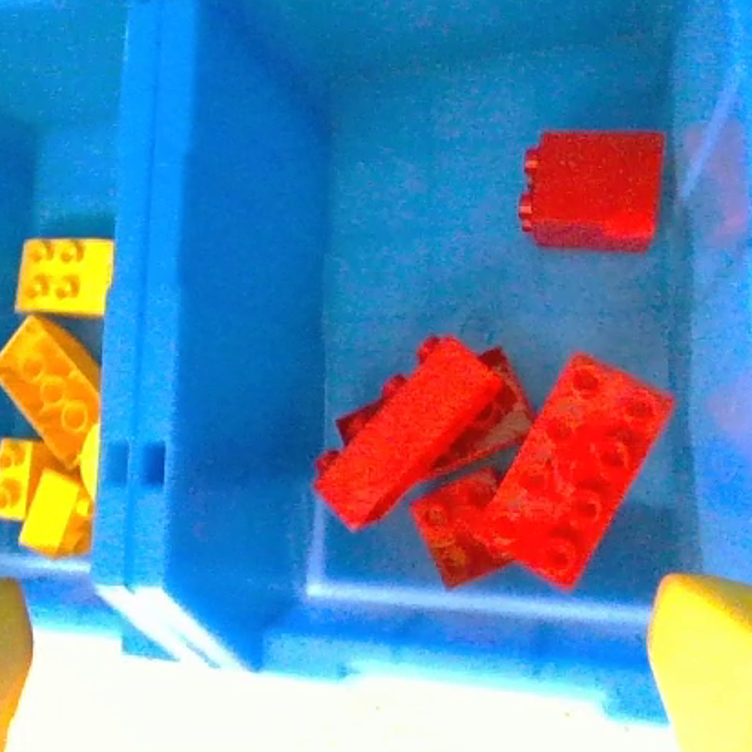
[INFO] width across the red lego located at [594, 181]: 40 millimeters
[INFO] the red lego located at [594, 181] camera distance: 231 millimeters
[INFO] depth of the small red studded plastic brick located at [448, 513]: 238 millimeters
